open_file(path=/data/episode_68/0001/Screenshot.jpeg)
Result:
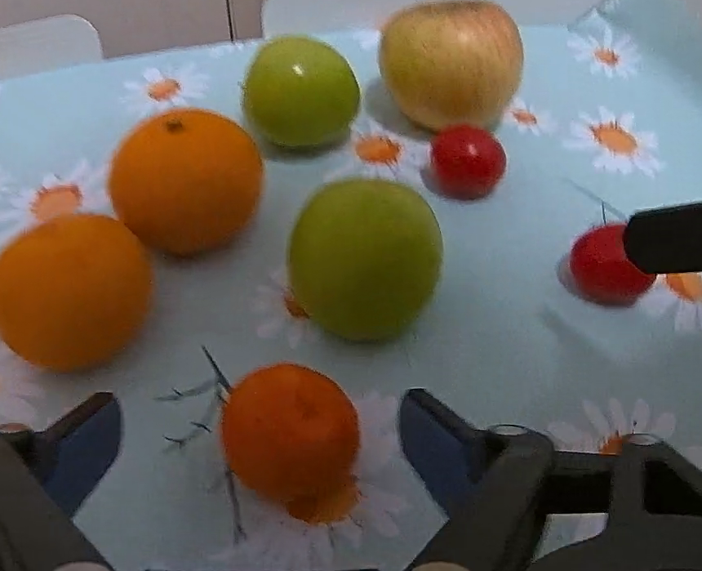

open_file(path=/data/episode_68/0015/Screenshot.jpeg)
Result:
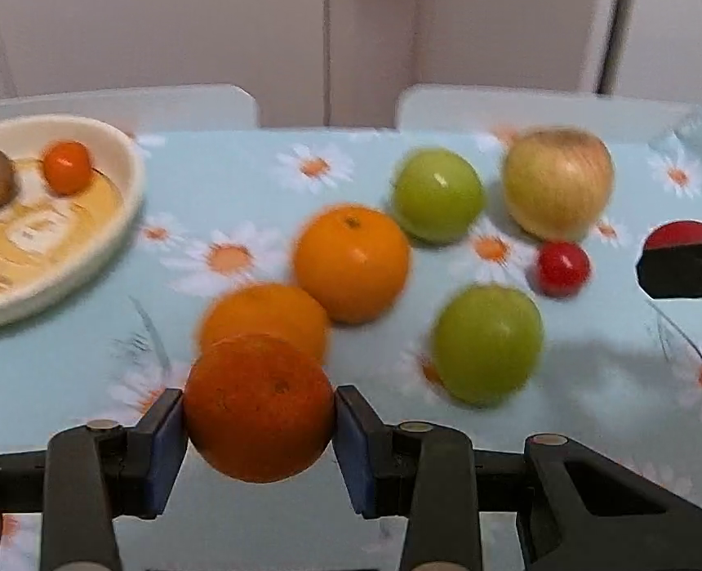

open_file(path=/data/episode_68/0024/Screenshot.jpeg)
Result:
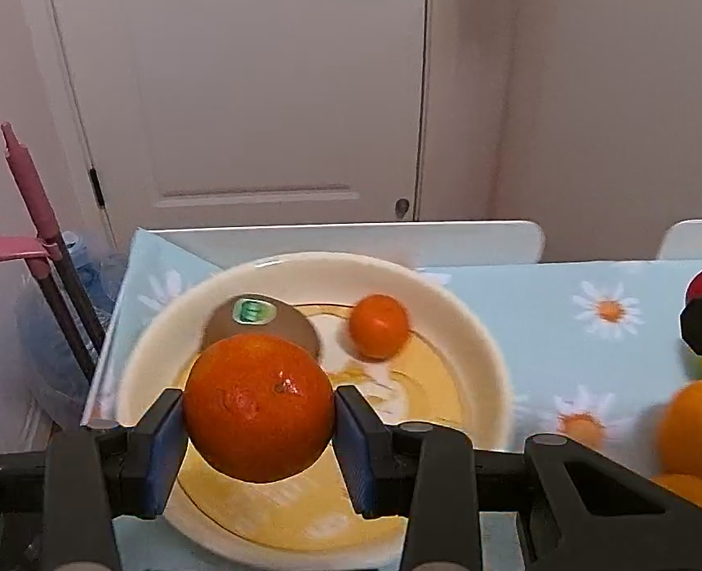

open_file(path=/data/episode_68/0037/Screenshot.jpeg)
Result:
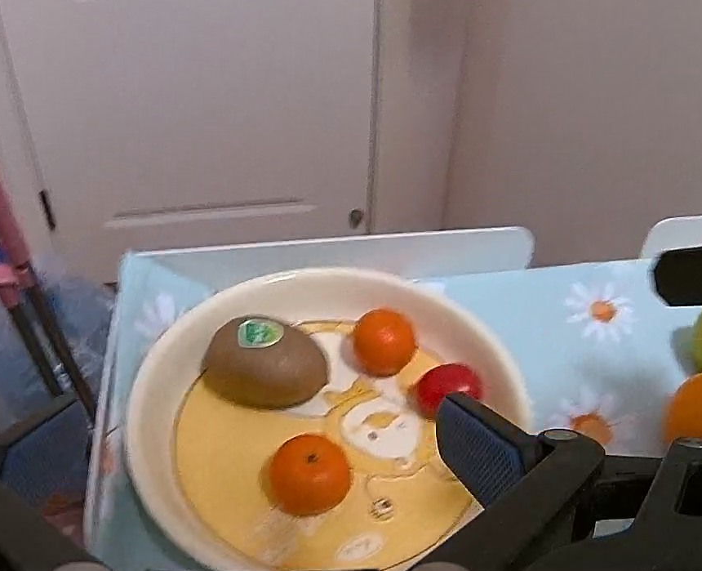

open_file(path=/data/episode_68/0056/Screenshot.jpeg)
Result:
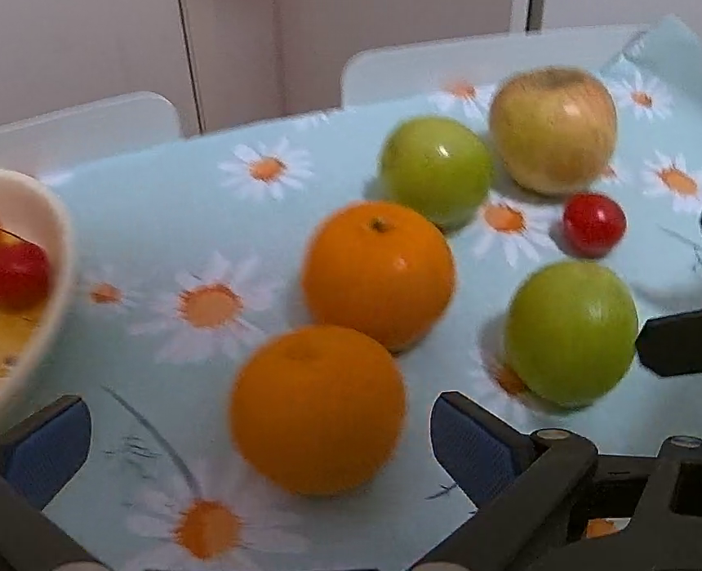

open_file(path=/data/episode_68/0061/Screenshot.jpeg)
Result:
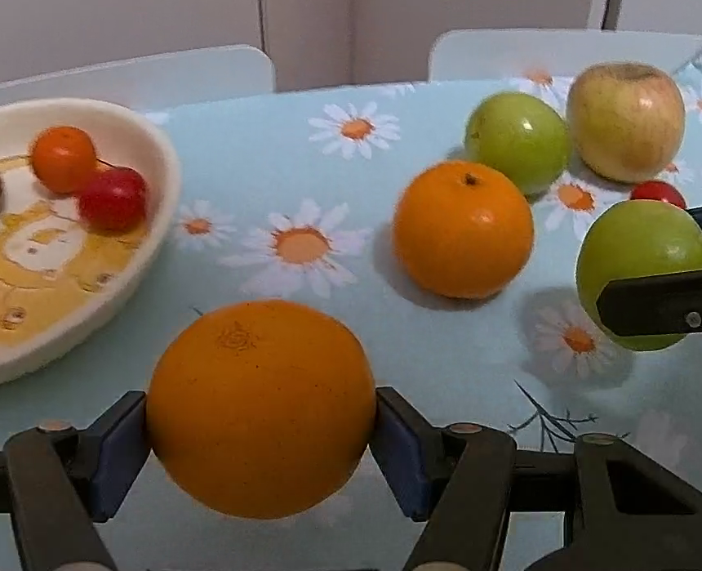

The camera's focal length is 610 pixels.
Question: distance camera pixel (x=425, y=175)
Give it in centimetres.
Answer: 25.2 centimetres

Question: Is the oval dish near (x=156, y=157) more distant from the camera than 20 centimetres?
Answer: yep

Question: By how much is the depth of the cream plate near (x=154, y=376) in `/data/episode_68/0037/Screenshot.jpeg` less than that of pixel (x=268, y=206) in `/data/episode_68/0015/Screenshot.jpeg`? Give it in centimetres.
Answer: 7.5 centimetres

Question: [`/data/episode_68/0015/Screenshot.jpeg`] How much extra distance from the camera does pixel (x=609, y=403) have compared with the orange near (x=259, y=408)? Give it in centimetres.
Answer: 15.4 centimetres

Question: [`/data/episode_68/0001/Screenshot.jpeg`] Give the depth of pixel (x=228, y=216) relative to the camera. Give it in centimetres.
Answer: 22.3 centimetres

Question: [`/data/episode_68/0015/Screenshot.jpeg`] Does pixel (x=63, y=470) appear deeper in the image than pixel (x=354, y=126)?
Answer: nope

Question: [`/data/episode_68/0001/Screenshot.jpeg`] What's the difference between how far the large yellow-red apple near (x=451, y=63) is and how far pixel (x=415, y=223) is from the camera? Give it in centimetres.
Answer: 6.6 centimetres

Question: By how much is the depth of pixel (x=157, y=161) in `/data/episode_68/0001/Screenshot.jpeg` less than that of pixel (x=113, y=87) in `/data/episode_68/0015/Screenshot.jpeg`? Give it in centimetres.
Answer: 108.6 centimetres

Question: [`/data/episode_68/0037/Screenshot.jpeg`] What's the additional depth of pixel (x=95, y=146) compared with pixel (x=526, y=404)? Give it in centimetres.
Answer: 91.7 centimetres

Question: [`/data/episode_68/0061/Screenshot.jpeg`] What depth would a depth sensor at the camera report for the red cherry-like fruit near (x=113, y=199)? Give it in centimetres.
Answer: 26.2 centimetres

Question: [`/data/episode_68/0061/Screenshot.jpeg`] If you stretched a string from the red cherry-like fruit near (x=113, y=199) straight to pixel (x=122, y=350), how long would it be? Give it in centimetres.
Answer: 7.3 centimetres

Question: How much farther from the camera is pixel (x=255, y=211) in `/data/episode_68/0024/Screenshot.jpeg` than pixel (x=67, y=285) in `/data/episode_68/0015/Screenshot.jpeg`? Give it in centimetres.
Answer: 115.9 centimetres

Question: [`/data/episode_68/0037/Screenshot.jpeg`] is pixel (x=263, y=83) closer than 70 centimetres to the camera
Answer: nope

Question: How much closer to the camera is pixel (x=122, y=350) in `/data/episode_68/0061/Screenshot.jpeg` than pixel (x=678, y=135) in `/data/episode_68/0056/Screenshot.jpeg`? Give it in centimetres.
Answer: 14.6 centimetres

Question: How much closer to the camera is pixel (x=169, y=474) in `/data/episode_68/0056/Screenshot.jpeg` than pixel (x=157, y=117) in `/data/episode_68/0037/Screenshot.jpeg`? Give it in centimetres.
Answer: 99.9 centimetres

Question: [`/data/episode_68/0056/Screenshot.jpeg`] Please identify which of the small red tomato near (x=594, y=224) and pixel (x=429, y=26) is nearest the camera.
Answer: the small red tomato near (x=594, y=224)

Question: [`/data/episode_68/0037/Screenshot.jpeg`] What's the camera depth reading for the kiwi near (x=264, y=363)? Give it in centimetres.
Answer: 30.8 centimetres

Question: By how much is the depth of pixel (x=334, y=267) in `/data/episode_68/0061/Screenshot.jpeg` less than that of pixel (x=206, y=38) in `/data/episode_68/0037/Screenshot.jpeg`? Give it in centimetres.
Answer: 83.7 centimetres

